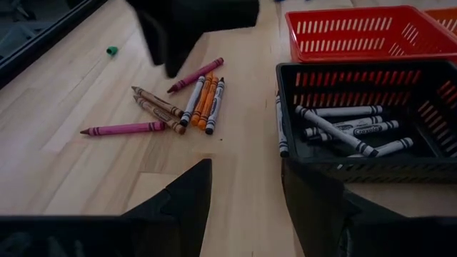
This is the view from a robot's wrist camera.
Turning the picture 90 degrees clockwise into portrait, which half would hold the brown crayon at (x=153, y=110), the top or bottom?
Top.
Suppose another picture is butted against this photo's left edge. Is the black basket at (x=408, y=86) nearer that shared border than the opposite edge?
No.
